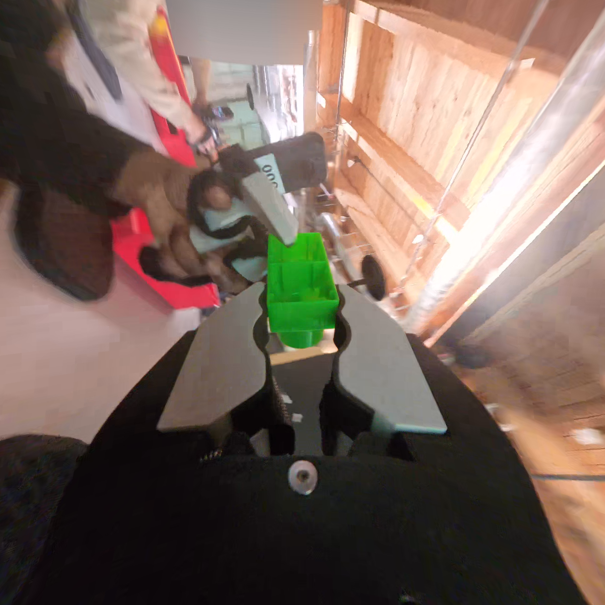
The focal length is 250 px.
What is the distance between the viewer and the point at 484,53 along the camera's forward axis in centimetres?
192.5

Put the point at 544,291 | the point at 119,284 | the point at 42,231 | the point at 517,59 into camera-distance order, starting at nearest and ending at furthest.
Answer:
the point at 42,231, the point at 119,284, the point at 517,59, the point at 544,291

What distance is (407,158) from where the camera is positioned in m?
3.431

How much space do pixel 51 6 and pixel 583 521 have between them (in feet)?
14.730

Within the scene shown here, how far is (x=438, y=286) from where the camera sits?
99.35 inches

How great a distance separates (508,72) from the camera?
1.669 meters

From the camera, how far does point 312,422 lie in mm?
717

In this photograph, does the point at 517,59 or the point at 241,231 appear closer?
the point at 241,231

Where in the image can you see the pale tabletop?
[48, 343]

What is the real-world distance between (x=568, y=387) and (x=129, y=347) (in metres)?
3.527

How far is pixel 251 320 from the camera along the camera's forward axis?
98mm

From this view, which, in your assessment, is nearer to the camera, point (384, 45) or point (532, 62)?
point (532, 62)

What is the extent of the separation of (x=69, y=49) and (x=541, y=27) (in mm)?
2992

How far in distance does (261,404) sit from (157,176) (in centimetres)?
21.5

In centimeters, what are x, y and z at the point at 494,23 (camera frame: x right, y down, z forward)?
(161.2, -234.8, 213.4)

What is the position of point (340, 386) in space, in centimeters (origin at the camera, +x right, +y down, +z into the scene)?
(1.1, 2.4, 7.3)

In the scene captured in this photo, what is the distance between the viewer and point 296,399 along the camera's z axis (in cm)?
74.7

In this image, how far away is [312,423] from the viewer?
0.714 m

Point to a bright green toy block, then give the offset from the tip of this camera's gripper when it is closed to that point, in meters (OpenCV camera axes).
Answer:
(301, 294), offset (0.000, 0.004, -0.015)

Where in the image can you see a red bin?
(135, 265)
